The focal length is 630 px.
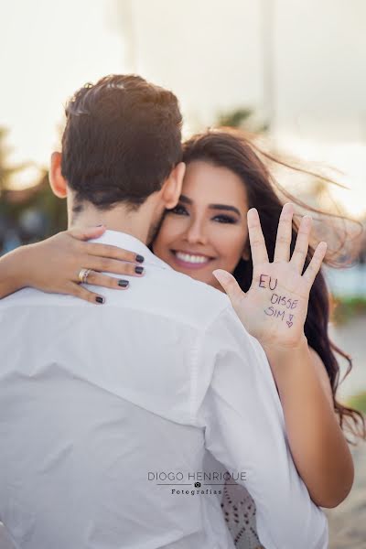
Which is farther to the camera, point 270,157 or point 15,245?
point 15,245

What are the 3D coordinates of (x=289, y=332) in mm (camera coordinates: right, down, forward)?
(309, 169, 1837)

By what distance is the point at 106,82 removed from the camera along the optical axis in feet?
6.93

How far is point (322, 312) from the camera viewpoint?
330 cm

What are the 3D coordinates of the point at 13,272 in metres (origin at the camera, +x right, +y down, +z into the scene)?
(-0.56, -0.01, 2.10)

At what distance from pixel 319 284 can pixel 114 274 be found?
1722 millimetres

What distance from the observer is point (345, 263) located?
11.5ft

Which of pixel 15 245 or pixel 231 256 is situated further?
pixel 15 245

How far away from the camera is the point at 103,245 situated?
1.96 meters

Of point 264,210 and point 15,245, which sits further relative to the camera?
point 15,245

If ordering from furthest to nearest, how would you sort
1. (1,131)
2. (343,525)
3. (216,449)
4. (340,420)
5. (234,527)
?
1. (1,131)
2. (343,525)
3. (340,420)
4. (234,527)
5. (216,449)

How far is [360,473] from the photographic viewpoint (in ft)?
16.3

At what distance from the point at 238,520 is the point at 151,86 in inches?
70.4

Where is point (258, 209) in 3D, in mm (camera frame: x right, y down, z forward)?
(400, -346, 3350)

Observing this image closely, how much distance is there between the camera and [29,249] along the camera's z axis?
226cm

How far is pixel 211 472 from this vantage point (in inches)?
80.3

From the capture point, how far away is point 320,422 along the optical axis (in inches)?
73.2

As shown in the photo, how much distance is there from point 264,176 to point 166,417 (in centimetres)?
187

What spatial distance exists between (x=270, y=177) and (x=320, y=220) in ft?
1.44

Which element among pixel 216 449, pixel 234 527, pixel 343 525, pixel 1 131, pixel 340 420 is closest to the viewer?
pixel 216 449

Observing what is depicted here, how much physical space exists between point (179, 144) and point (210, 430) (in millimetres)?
992

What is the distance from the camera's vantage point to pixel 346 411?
3209 millimetres

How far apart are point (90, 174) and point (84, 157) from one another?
6 centimetres
